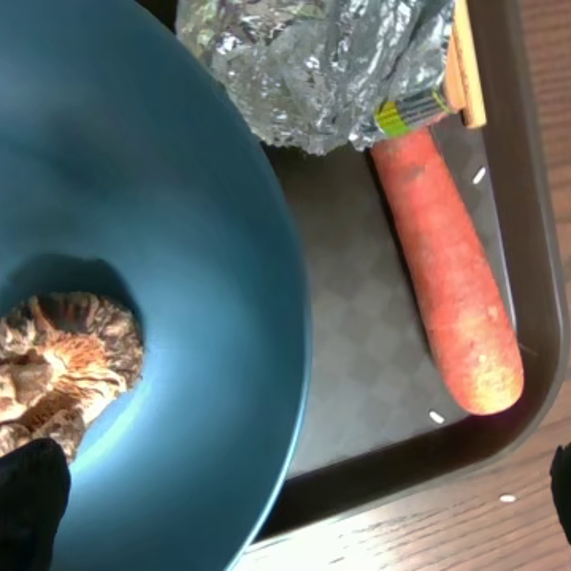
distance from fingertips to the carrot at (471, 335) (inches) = 3.7
